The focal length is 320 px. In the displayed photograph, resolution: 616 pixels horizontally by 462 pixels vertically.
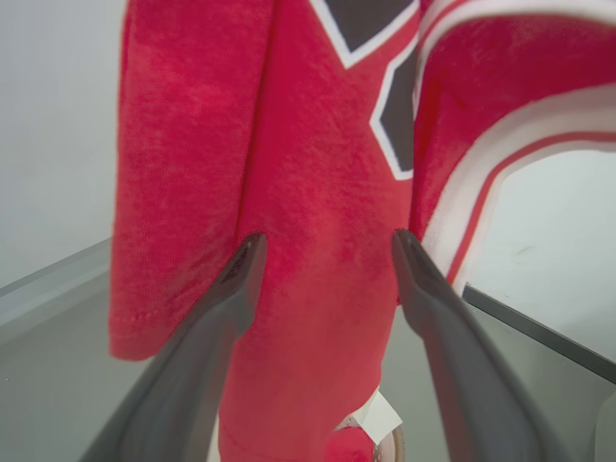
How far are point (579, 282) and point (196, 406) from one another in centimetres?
76.8

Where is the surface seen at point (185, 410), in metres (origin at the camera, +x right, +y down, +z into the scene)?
(-0.024, 0.034, 0.059)

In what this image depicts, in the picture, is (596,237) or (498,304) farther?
(498,304)

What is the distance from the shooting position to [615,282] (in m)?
0.55

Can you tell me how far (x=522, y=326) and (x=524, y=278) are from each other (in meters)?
0.13

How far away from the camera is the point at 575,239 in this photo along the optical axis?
571 millimetres

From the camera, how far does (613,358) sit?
0.60 metres

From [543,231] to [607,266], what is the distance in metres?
0.12

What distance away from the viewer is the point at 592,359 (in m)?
0.63

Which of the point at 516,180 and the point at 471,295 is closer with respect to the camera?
the point at 516,180

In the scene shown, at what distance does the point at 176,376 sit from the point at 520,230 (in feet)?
2.39

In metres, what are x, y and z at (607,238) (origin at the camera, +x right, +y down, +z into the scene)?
(0.525, 0.012, 0.536)

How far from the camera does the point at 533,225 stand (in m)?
0.61

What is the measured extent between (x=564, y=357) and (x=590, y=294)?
18.6 centimetres

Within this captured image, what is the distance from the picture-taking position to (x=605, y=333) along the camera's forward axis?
59.3 cm

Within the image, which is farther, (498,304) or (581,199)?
(498,304)

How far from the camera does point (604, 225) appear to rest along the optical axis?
0.53 meters

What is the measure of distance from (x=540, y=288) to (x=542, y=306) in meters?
0.04

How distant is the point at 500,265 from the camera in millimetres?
686

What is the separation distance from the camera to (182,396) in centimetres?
6.0

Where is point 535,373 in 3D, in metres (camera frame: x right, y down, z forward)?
(0.495, 0.308, 0.652)
